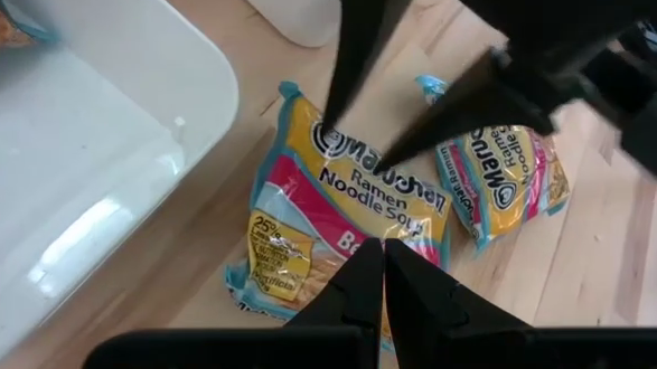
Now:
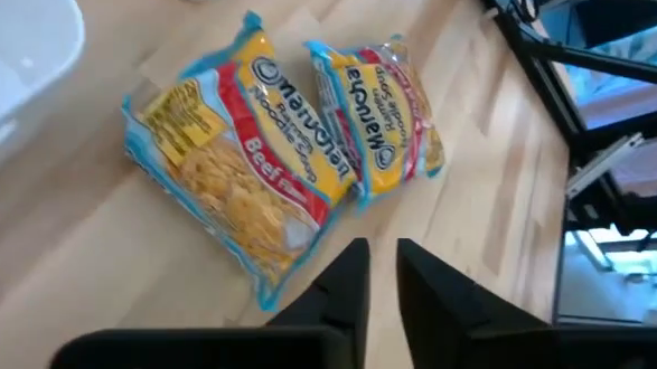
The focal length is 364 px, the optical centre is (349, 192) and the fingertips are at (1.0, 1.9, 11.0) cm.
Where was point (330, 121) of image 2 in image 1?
[443, 158]
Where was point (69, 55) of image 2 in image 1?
[230, 115]
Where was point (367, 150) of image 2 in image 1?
[485, 188]
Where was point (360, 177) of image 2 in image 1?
[479, 217]
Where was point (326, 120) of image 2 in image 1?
[439, 157]
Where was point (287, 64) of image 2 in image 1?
[397, 105]
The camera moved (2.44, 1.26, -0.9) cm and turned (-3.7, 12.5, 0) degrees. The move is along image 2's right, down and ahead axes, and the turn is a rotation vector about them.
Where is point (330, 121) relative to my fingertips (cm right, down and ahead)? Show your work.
In image 1: (443, 158)
Lens distortion: small
With the camera's turn undone = (443, 158) rotated by (3.7, -12.5, 0) degrees = (362, 135)
Shift in x = 362 - 330 = 32 px
Pixels from centre = 362 - 349 = 13 px
Depth = (focal length * move right - pixels from centre * move ahead) / shift = (364 * 2.44 - 13 * (-0.9)) / 32 = (888.16 - (-11.7)) / 32 = 899.86 / 32 = 28.1 cm
Right of the camera = (x - centre x) * depth / focal length = (330 - 349) * 28.1 / 364 = -1.5 cm
Down from the camera = (y - centre y) * depth / focal length = (121 - 192) * 28.1 / 364 = -5.5 cm
Offset = (right, down, depth) - fingertips = (-1.5, -5.5, 28.1) - (1.0, 1.9, 11.0) = (-2.5, -7.4, 17.1) cm
Between the fingers? no
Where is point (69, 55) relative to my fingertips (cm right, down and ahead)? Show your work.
In image 1: (230, 115)
Lens distortion: small
With the camera's turn undone = (230, 115) rotated by (3.7, -12.5, 0) degrees = (131, 80)
Shift in x = 131 - 69 = 62 px
Pixels from centre = 131 - 349 = -218 px
Depth = (focal length * move right - pixels from centre * move ahead) / shift = (364 * 2.44 - (-218) * (-0.9)) / 62 = (888.16 - 196.2) / 62 = 691.96 / 62 = 11.2 cm
Right of the camera = (x - centre x) * depth / focal length = (69 - 349) * 11.2 / 364 = -8.6 cm
Down from the camera = (y - centre y) * depth / focal length = (55 - 192) * 11.2 / 364 = -4.2 cm
Offset = (right, down, depth) - fingertips = (-8.6, -4.2, 11.2) - (1.0, 1.9, 11.0) = (-9.6, -6.1, 0.2) cm
Between the fingers? no
